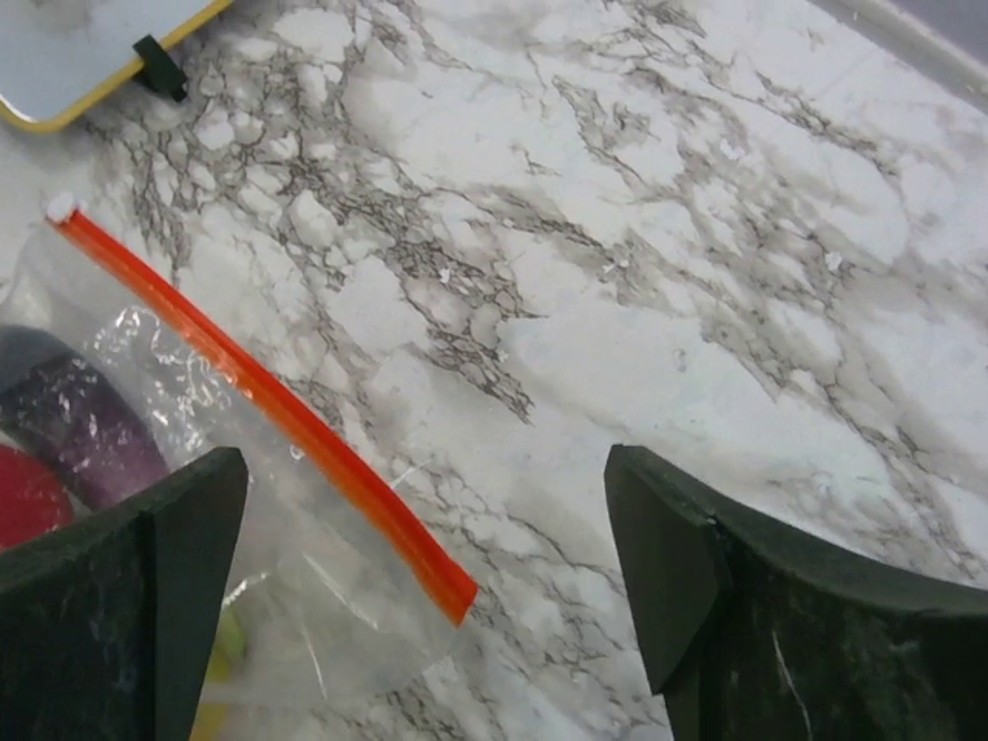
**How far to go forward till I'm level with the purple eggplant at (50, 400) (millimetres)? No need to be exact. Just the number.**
85

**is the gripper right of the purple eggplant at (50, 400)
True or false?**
True

